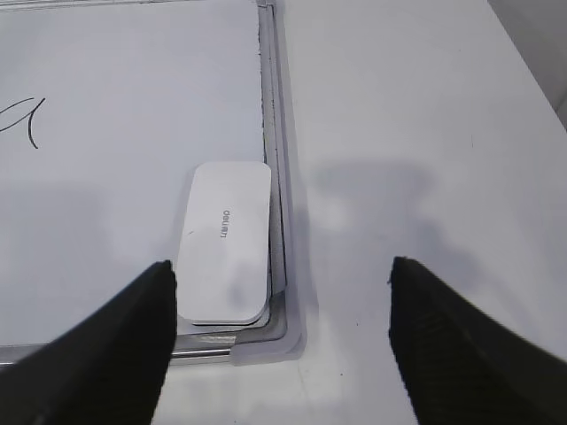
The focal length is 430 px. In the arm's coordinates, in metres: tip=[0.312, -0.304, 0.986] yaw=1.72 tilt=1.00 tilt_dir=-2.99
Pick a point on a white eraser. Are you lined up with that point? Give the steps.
White eraser: pixel (226, 252)
Where the gripper would land if lowered vertically: (277, 396)
Offset right in the picture ≈ -0.035 m
Offset up in the picture ≈ 0.087 m
Picture right, in the arm's axes = (cos(yaw), sin(yaw)) = (cos(1.72), sin(1.72)) = (-0.149, 0.989)
Picture up, in the arm's axes = (-sin(yaw), cos(yaw)) = (-0.989, -0.149)
Move = offset right · picture right + offset up · picture up = -0.035 · (-0.149, 0.989) + 0.087 · (-0.989, -0.149) = (-0.081, -0.048) m
Target = tip + move = (0.312, -0.304) + (-0.081, -0.048) = (0.231, -0.352) m
Distance to move = √((-0.081)² + (-0.048)²) = 0.094 m
Lined up (within 0.02 m)? 0.094 ≥ 0.02, so no
